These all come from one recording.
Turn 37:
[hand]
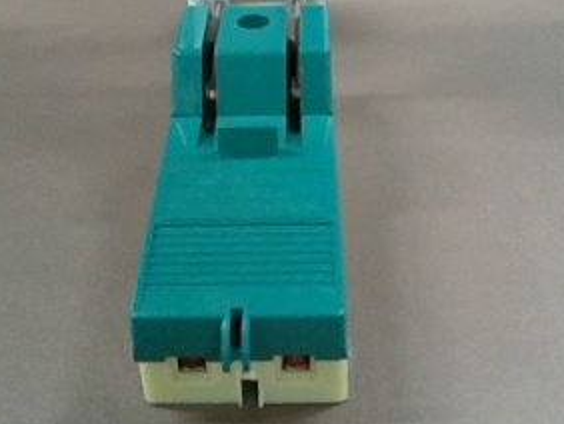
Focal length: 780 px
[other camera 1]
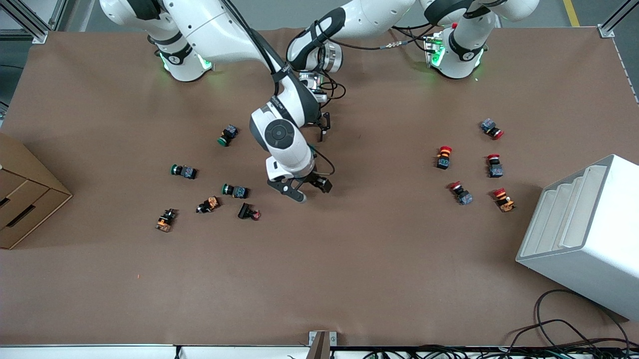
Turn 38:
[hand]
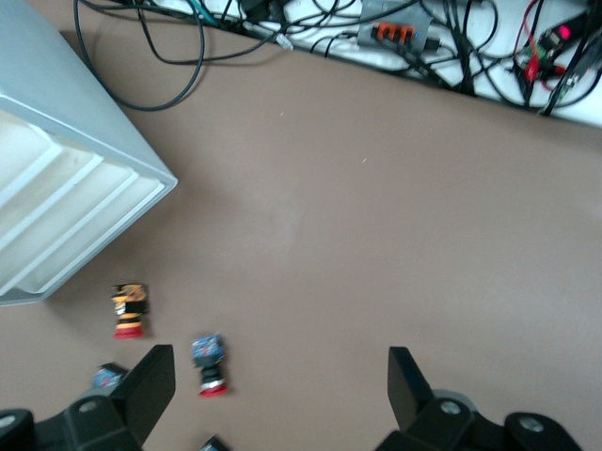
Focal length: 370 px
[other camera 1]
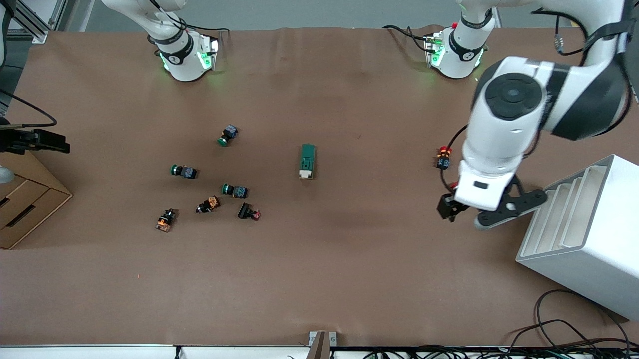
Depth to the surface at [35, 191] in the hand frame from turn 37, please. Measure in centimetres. Approx. 23.0 centimetres
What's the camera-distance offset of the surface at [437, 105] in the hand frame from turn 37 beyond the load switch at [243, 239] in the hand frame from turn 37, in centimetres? Approx. 9.6 centimetres
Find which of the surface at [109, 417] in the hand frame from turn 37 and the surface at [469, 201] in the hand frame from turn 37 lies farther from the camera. The surface at [469, 201] in the hand frame from turn 37
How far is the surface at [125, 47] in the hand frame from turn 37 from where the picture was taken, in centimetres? Approx. 29.7 centimetres
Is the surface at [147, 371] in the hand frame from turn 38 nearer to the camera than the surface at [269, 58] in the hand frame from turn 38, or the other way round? The surface at [147, 371] in the hand frame from turn 38
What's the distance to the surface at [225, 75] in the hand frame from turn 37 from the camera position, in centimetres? Approx. 19.4 centimetres
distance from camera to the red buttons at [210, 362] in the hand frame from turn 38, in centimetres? Approx. 48.7 centimetres
